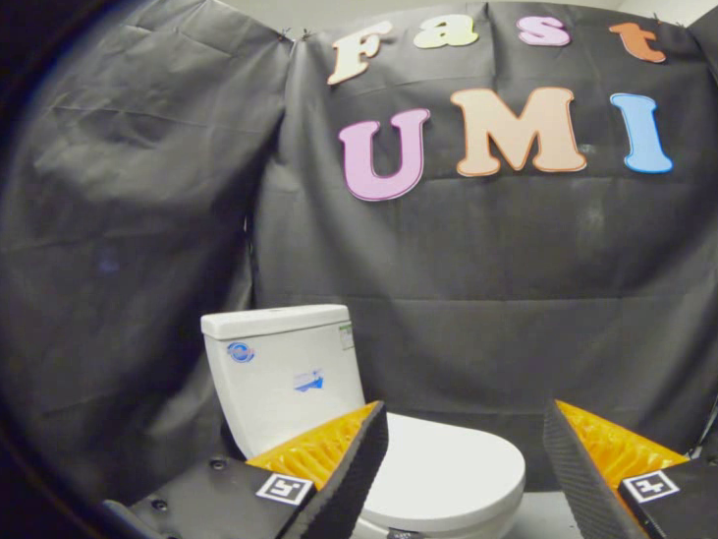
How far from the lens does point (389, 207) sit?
899 millimetres

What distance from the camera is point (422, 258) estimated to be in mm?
856

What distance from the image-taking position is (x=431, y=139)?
0.814 meters

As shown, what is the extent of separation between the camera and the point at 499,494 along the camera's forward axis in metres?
0.310

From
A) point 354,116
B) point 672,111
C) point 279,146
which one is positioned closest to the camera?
point 672,111

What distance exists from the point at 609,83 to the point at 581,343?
0.888 metres

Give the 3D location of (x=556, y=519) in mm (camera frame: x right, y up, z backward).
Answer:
(402, -730, -447)

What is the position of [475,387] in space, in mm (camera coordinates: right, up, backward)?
(296, -367, -773)

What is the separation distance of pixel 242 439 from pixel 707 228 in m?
1.298

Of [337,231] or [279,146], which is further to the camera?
[279,146]

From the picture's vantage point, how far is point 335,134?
0.997 meters

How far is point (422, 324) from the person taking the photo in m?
0.850

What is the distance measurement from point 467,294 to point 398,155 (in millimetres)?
490

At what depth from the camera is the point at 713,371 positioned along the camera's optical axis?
1.428 ft

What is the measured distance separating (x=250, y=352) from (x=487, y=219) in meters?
0.655

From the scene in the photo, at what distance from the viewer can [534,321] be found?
711 millimetres

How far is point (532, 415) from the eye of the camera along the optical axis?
2.278 feet

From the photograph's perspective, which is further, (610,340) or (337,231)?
(337,231)

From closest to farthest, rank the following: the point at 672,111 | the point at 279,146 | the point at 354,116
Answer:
the point at 672,111, the point at 354,116, the point at 279,146

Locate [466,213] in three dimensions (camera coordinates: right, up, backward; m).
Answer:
(0.271, 0.168, -0.791)

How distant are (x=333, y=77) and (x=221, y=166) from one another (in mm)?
536

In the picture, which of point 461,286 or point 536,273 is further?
point 461,286

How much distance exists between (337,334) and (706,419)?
1.151 metres
